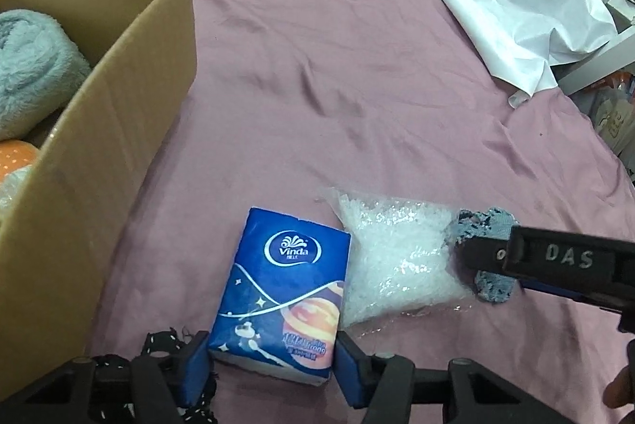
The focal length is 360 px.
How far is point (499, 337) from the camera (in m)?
0.181
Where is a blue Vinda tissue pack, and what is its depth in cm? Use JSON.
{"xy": [282, 298], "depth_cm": 13.8}
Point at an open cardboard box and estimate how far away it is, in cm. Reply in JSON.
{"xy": [95, 164], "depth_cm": 11.0}
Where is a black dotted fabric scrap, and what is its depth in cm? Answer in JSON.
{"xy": [166, 342], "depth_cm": 15.1}
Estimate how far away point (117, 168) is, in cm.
12.9
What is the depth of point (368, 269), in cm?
16.6
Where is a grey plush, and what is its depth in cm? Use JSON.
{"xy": [5, 77], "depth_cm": 11.6}
